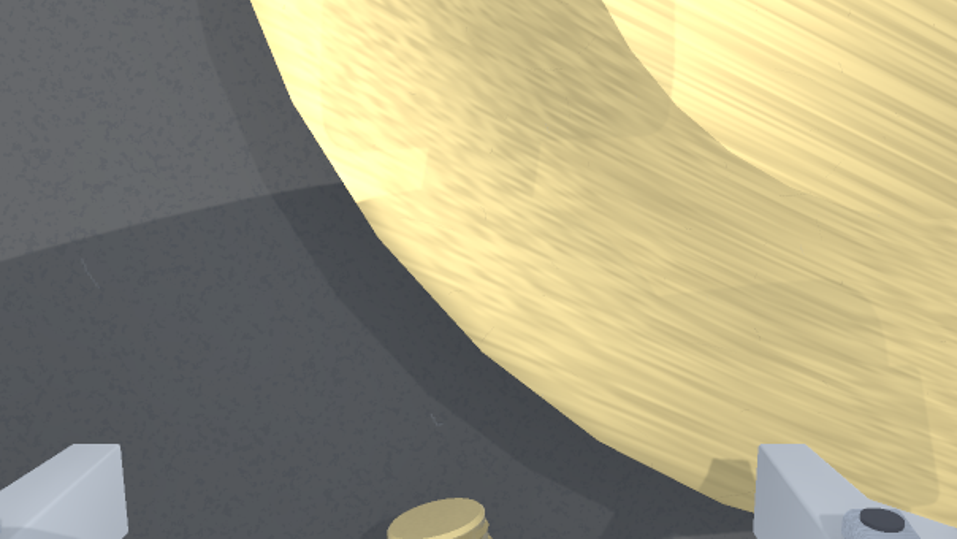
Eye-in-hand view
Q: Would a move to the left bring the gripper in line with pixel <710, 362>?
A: Nope
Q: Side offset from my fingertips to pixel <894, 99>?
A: 0.082m right
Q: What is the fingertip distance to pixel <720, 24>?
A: 0.094m
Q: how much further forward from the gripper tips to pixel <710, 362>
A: 0.018m
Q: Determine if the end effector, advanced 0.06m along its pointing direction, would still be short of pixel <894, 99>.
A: Nope
